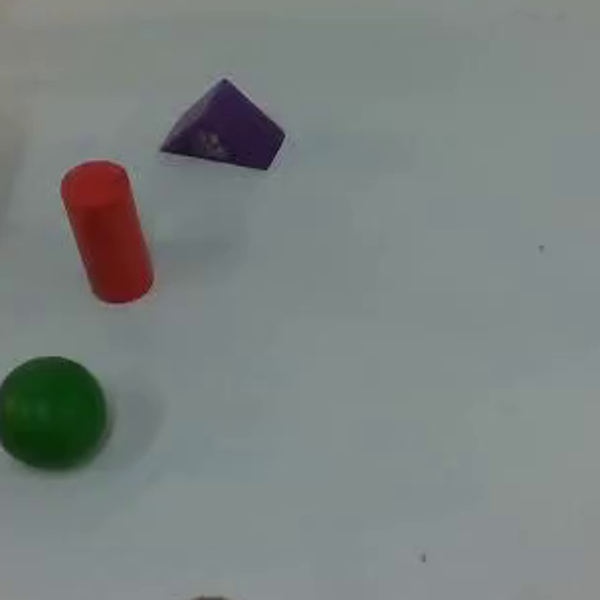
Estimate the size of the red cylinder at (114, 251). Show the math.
Actual size ~ 6.4 cm
Opposite edges: (88, 164), (129, 300)
Size in pixels = sqrt((129 - 88)**2 + (300 - 164)**2) = 142 px
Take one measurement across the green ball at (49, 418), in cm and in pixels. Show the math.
Actual size ~ 4.4 cm
Opposite edges: (49, 357), (49, 468)
Size in pixels = 468 - 357 = 111 px
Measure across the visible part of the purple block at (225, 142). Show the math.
Actual size ~ 4.2 cm
Opposite edges: (188, 109), (253, 167)
Size in pixels = sqrt((253 - 188)**2 + (167 - 109)**2) = 87 px
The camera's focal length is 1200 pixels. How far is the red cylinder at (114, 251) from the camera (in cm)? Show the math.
Distance = focal length * actual size / size in pixels = 1200 * 6.4 / 142 = 54.1 cm
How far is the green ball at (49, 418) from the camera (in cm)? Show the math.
Distance = focal length * actual size / size in pixels = 1200 * 4.4 / 111 = 47.6 cm
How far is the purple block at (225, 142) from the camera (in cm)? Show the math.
Distance = focal length * actual size / size in pixels = 1200 * 4.2 / 87 = 57.9 cm
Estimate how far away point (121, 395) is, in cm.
50.9
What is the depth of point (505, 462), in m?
0.470
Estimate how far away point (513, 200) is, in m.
0.565
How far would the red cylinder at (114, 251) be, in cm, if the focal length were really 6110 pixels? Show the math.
Distance = focal length * actual size / size in pixels = 6110 * 6.4 / 142 = 275.4 cm
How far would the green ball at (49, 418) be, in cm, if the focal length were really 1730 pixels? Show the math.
Distance = focal length * actual size / size in pixels = 1730 * 4.4 / 111 = 68.6 cm
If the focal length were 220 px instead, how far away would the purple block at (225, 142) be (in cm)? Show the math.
Distance = focal length * actual size / size in pixels = 220 * 4.2 / 87 = 10.6 cm
